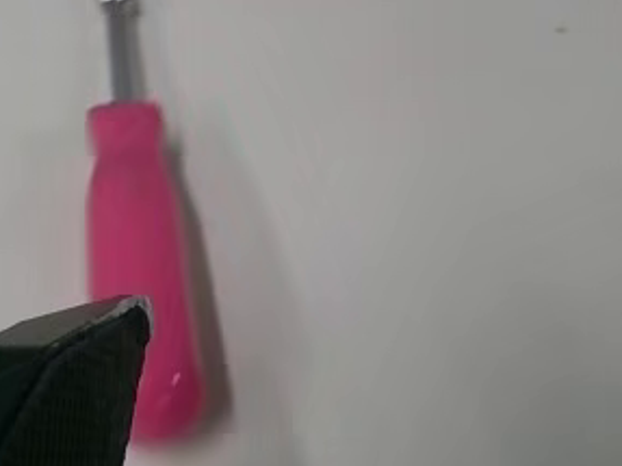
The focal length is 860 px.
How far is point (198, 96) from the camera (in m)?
0.228
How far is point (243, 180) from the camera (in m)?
0.210
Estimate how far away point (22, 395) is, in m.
0.069
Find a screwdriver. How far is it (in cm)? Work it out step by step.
Position in the image: (133, 204)
Edge pixels: (88, 195), (174, 184)
Apparent size = √((174 - 88)² + (195 - 184)²) = 87 px
Actual size ≈ 1.8 cm
Distance = focal length · actual size / apparent size = 860 · 1.8 / 87 = 17.8 cm
